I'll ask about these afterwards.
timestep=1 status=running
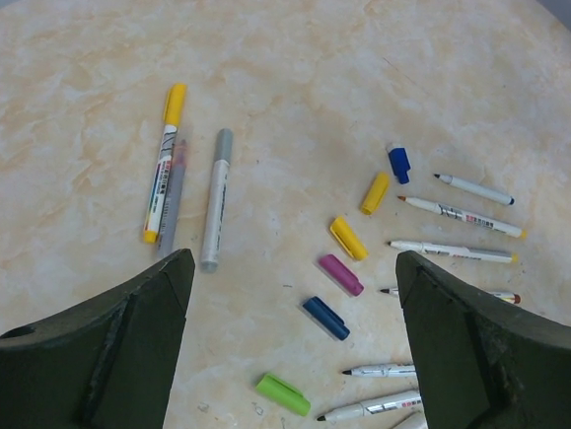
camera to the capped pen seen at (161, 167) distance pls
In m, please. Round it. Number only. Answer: 0.31
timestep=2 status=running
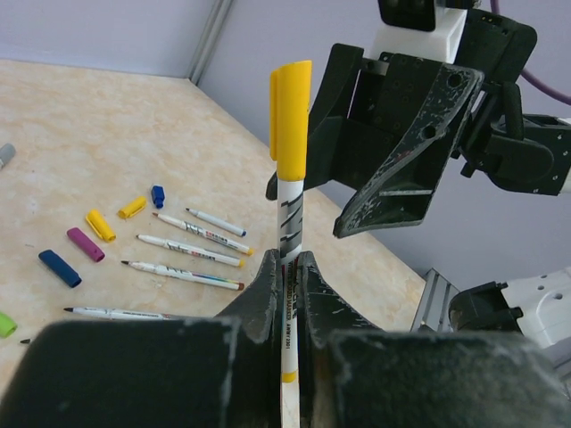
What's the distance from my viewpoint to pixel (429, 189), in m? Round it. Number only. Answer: 0.23
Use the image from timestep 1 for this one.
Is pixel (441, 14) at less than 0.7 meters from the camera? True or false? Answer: True.
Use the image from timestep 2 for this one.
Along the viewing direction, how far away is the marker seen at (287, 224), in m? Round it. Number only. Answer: 0.13
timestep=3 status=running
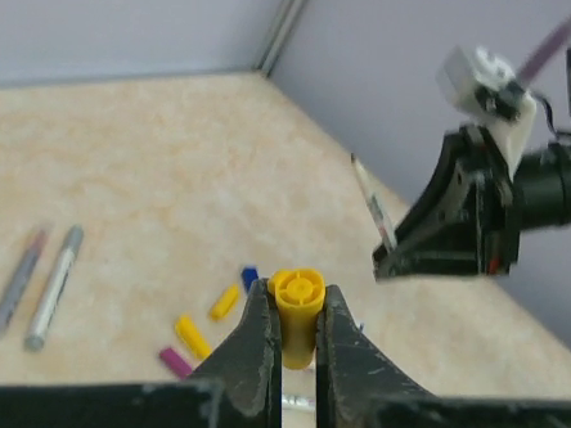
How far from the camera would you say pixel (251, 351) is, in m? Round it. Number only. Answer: 0.09
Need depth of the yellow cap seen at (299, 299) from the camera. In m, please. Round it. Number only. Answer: 0.12
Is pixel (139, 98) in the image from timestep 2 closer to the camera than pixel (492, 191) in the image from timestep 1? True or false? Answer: False.
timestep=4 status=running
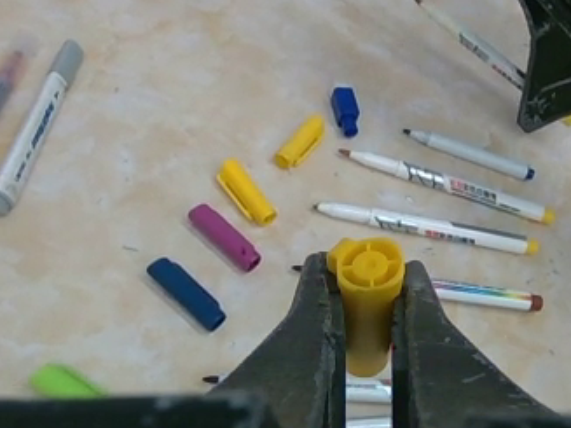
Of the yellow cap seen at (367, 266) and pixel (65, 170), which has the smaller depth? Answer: yellow cap seen at (367, 266)
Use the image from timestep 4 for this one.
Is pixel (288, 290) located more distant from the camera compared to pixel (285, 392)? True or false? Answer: True.
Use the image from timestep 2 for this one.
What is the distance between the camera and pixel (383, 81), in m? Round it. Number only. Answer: 0.25
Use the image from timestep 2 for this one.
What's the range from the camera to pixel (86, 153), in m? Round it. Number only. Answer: 0.45
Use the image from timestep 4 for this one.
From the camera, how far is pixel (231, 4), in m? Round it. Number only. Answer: 0.48
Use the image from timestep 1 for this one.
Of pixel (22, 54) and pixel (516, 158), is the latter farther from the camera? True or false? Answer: True.
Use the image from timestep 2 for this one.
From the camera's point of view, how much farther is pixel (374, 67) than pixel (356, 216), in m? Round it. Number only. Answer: 0.05
